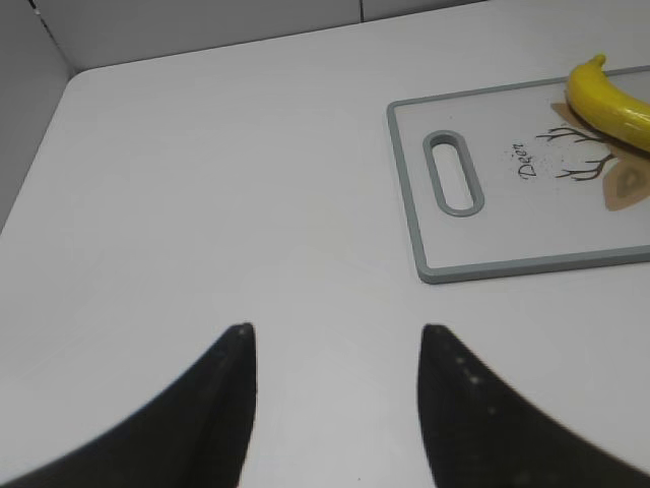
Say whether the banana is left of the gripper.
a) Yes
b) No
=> b
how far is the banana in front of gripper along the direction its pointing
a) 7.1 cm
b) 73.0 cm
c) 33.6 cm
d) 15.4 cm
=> c
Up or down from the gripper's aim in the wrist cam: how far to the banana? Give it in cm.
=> 1.6 cm up.
